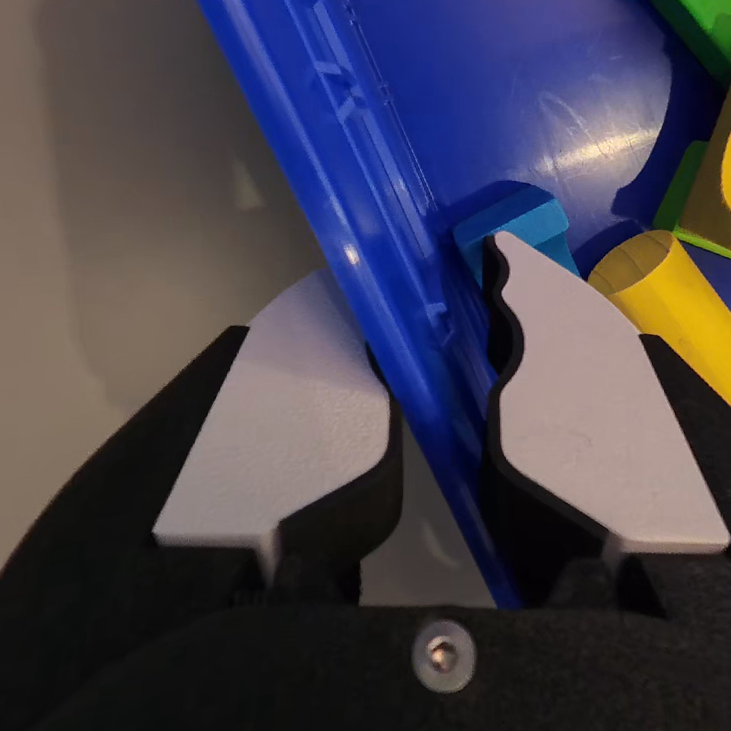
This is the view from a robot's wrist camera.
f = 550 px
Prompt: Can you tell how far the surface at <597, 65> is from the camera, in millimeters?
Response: 143 mm

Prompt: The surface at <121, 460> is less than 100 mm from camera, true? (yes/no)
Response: yes

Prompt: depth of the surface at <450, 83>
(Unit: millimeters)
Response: 149 mm

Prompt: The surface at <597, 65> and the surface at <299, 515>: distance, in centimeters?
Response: 15.1 cm

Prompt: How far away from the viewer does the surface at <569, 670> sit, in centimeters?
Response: 5.2 cm

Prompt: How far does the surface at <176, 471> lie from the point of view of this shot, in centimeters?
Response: 7.8 cm

